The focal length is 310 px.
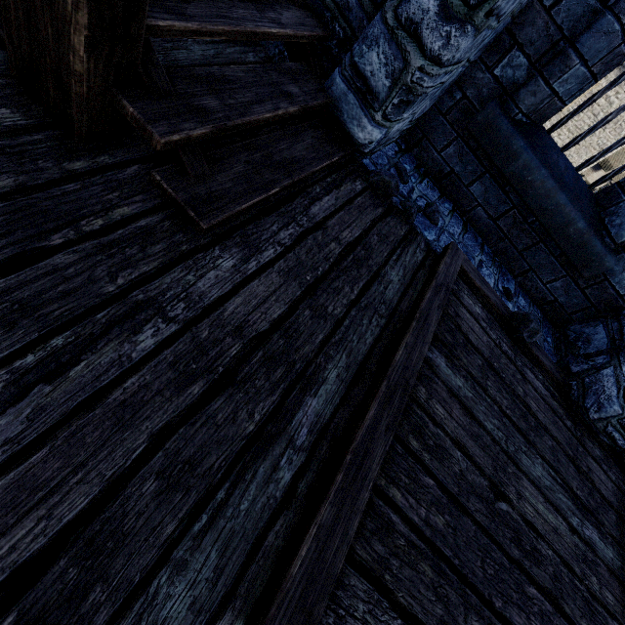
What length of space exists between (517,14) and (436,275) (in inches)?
81.8

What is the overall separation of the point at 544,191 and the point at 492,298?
1.07 metres

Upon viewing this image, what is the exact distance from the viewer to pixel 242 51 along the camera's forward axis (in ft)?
7.69

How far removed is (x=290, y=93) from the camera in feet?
6.50

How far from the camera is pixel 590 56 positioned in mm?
2357

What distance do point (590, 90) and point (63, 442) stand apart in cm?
3540

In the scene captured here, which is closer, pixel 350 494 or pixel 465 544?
pixel 350 494

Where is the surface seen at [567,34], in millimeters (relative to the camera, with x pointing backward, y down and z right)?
(-2361, -2099, 1930)

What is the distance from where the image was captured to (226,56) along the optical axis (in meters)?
2.20

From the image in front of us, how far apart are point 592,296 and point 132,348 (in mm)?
4160

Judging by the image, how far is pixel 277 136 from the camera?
79.8 inches

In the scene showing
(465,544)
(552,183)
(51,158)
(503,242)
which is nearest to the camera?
(51,158)

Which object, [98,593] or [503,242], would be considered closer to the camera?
[98,593]

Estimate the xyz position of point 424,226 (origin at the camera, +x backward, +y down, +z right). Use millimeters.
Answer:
(-2814, -778, 1007)

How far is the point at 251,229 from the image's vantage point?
1.69m

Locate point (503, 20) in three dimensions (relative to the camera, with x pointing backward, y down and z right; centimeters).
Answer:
(-214, -200, 131)

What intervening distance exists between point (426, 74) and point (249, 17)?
1094 millimetres

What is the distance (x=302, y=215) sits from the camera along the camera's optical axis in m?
1.97

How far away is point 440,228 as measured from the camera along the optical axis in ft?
9.84

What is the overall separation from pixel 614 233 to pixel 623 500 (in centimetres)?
234

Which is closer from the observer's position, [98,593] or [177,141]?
[98,593]

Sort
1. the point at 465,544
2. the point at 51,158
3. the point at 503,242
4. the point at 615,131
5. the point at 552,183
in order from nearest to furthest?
the point at 51,158, the point at 465,544, the point at 552,183, the point at 503,242, the point at 615,131

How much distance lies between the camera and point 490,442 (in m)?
1.97
